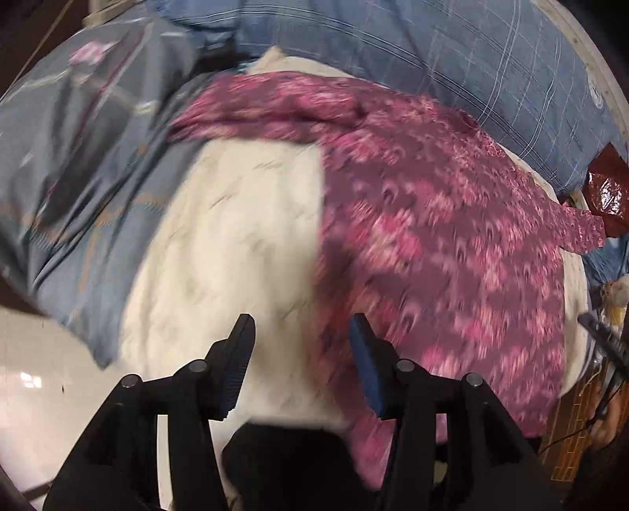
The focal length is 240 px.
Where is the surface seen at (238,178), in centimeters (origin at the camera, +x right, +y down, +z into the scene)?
(-6.1, -7.3, 19.4)

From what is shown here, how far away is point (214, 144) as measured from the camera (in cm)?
20.5

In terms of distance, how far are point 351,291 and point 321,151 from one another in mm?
133

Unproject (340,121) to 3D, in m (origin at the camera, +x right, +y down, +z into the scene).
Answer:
(0.032, -0.138, 0.205)

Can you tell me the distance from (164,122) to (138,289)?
0.20m

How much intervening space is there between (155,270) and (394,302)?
188 millimetres

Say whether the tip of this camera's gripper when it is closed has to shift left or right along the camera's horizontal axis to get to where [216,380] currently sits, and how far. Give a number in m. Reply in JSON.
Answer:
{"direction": "left", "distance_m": 0.030}

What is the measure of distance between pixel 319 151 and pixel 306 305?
0.14 m

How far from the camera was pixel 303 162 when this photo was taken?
205mm

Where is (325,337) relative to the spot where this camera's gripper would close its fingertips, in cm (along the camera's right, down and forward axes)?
(1.2, 1.7, 3.2)

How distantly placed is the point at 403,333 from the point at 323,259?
8.2 centimetres

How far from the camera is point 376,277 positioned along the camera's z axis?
0.571ft

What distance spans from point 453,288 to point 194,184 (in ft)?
0.81

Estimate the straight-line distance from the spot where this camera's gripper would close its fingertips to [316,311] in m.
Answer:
0.04

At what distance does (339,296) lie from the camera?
6.69 inches

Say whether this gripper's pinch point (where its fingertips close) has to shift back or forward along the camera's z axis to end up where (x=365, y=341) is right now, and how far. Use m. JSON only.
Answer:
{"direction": "back", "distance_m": 0.037}

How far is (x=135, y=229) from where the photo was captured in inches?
6.77

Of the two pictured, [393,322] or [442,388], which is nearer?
[442,388]

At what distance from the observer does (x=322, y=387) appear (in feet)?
0.51

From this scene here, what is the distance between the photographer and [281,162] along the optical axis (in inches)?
7.99

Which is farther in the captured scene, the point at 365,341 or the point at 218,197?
the point at 218,197

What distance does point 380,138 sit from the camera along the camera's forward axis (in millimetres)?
210

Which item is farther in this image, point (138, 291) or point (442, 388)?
point (138, 291)

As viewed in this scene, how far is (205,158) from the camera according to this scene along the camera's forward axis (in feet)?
0.66

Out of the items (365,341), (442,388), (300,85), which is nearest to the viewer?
(442,388)

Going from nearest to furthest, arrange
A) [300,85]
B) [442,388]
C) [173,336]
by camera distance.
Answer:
[442,388]
[173,336]
[300,85]

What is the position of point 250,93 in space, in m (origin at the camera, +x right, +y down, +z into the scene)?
(-0.062, -0.181, 0.207)
